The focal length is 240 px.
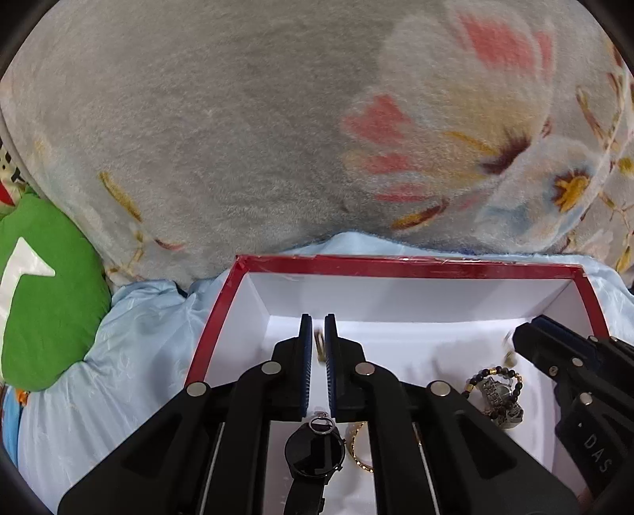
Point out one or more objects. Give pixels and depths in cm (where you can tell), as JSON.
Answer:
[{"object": "pale blue bedsheet", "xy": [131, 356], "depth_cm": 19.1}, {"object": "small gold earring", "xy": [319, 348]}]

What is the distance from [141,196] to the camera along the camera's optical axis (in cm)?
18.2

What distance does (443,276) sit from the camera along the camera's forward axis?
0.164m

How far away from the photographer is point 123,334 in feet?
0.731

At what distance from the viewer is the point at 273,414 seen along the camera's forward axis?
0.067 m

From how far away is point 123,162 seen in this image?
15.1 cm

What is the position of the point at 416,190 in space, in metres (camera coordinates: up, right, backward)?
(0.055, 0.082, -0.184)

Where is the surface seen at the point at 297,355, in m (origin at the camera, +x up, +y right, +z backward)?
(-0.038, -0.007, -0.088)

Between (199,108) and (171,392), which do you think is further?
(171,392)

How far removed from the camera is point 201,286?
27.9cm

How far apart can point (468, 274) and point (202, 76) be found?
23.3 cm

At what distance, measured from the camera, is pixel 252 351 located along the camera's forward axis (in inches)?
7.85

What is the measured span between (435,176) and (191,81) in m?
0.193

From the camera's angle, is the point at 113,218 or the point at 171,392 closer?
the point at 171,392

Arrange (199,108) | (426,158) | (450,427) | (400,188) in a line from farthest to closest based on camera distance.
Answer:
(400,188)
(426,158)
(199,108)
(450,427)

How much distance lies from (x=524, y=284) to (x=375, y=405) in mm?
192

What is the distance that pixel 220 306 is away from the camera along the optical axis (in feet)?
0.516

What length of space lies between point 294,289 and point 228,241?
9.2cm
